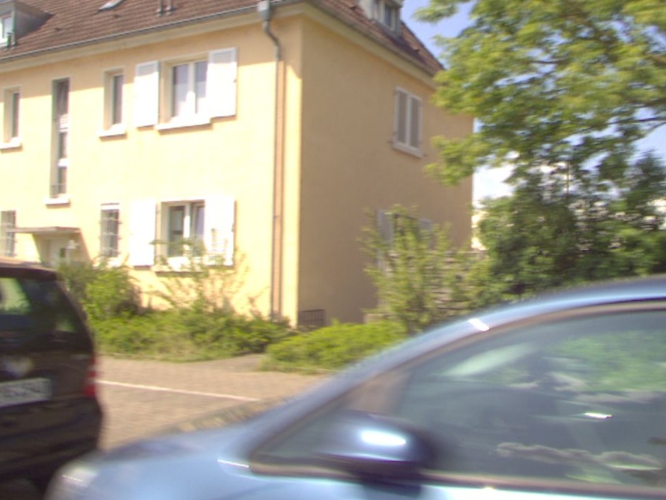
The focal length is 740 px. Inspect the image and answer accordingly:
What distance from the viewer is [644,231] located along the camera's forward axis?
10.2 m

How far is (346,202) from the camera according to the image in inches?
610

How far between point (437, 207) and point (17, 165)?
10467mm

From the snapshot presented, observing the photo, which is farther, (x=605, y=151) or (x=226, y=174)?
(x=226, y=174)

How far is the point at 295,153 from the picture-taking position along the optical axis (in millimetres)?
14110

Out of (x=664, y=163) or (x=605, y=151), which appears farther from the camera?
(x=605, y=151)

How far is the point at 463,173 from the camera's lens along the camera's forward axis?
10903mm

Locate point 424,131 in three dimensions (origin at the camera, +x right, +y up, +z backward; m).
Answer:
(2.34, 2.89, -18.57)

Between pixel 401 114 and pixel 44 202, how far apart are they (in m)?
8.64

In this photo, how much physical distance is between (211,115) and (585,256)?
323 inches

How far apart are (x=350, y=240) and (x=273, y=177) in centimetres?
230

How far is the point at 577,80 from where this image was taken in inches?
303

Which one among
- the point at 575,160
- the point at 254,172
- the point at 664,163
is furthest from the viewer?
the point at 254,172

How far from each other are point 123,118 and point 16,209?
14.1ft

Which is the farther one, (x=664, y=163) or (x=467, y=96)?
(x=467, y=96)

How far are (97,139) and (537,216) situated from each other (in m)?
10.4

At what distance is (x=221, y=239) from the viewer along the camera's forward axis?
14900 millimetres

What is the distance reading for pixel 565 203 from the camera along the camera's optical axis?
35.3ft

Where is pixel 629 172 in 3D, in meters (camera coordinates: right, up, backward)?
(4.37, 1.10, -10.52)

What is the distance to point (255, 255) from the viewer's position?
14.5 metres

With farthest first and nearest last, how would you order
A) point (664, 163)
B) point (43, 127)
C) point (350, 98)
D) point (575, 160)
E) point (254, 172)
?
point (43, 127) → point (350, 98) → point (254, 172) → point (575, 160) → point (664, 163)

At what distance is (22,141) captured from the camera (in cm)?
1839

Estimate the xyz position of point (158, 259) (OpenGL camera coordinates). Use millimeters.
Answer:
(-3632, -198, -15779)
